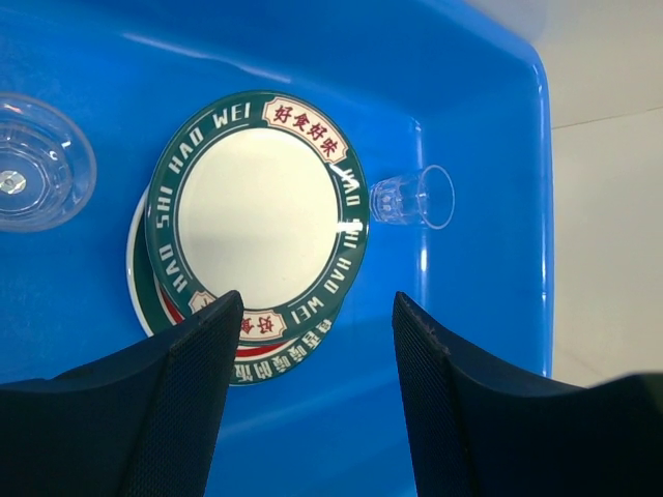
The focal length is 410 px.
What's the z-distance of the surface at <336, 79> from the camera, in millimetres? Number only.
386
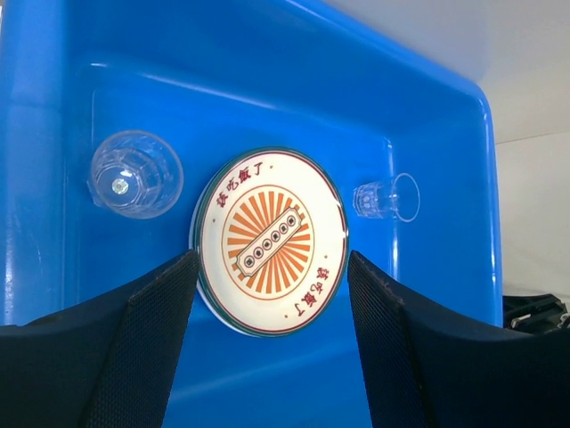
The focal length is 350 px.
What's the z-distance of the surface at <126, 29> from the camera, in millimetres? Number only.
266
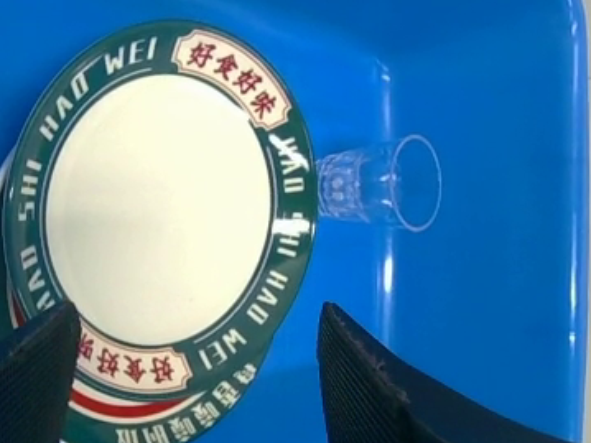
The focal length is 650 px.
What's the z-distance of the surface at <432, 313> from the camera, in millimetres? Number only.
522
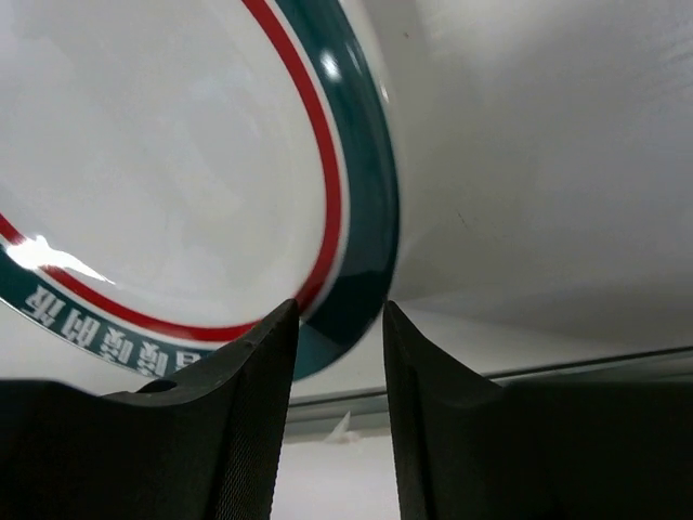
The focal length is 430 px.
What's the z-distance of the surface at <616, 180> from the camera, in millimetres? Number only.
106
